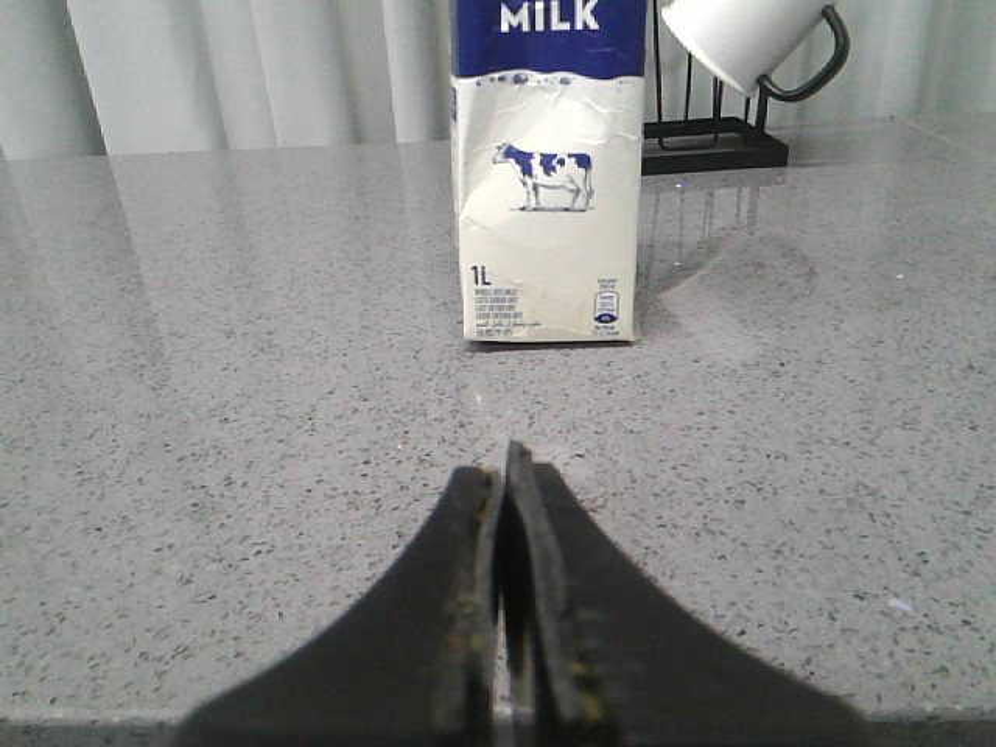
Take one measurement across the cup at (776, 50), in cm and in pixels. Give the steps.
Actual size: about 10.4 cm
Endpoints: (688, 50), (848, 50)
Apparent size = 848 - 688 = 160 px
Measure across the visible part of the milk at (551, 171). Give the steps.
Actual size: about 7.2 cm
Endpoints: (453, 171), (638, 171)
Apparent size = 638 - 453 = 185 px
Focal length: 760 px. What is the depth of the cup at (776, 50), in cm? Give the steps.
Depth = focal length * actual size / apparent size = 760 * 10.4 / 160 = 49.4 cm
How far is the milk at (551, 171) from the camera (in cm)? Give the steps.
Depth = focal length * actual size / apparent size = 760 * 7.2 / 185 = 29.6 cm
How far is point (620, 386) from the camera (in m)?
0.298
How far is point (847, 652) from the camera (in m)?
0.182
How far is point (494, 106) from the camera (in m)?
0.286
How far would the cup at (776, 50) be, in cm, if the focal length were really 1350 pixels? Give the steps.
Depth = focal length * actual size / apparent size = 1350 * 10.4 / 160 = 87.8 cm
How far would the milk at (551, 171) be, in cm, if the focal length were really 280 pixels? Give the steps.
Depth = focal length * actual size / apparent size = 280 * 7.2 / 185 = 10.9 cm
